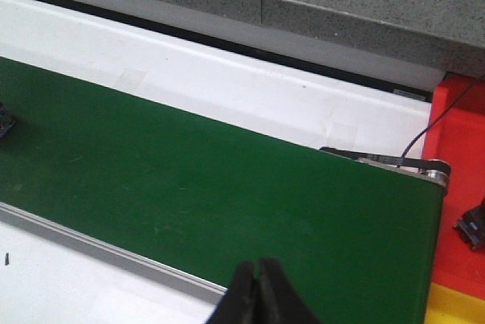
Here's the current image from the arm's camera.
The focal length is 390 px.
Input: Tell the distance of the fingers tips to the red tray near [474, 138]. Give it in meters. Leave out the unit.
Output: 0.42
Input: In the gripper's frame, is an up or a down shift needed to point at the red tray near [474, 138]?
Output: down
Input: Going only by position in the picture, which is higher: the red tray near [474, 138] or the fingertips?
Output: the red tray near [474, 138]
